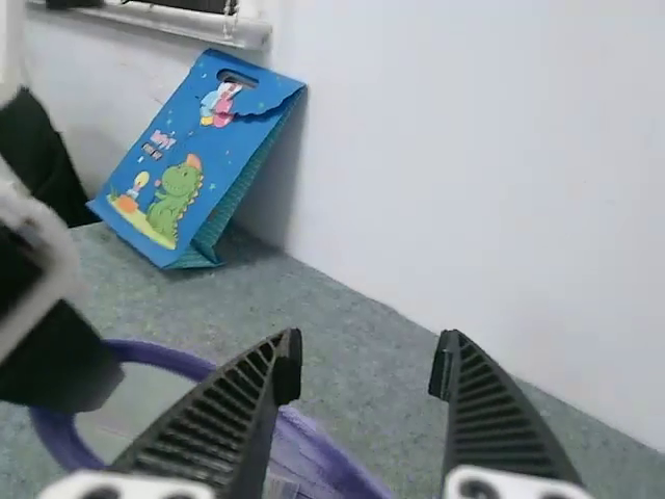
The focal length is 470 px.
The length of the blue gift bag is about 266 mm.
